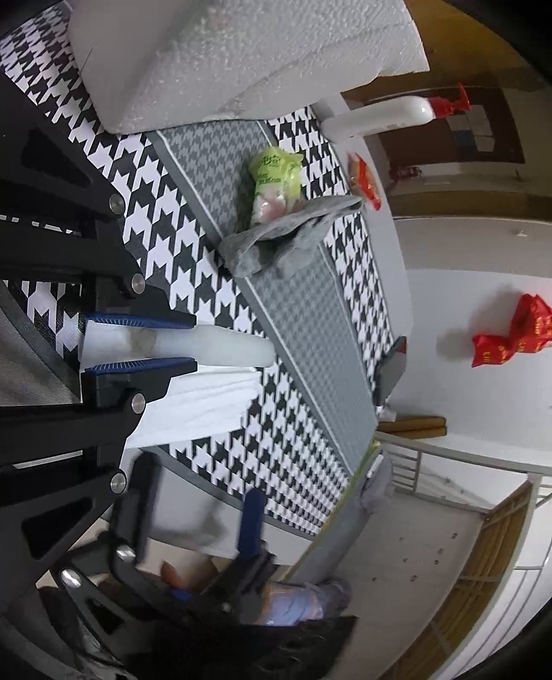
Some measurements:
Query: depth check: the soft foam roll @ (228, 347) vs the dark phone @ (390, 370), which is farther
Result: the dark phone
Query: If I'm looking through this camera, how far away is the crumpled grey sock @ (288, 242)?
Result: 15.7 centimetres
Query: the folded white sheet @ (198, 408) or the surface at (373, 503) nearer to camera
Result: the folded white sheet @ (198, 408)
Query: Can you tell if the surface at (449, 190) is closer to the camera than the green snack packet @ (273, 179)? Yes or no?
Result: no
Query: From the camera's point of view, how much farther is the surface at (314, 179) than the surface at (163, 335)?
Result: 12.1 centimetres
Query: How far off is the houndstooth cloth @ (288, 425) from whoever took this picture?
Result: 24.1 centimetres
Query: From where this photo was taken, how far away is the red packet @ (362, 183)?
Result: 27.9 centimetres
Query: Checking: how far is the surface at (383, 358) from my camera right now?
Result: 40.9 centimetres
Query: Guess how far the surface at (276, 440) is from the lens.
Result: 23.2 centimetres
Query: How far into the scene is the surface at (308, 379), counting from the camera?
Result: 25.5 centimetres
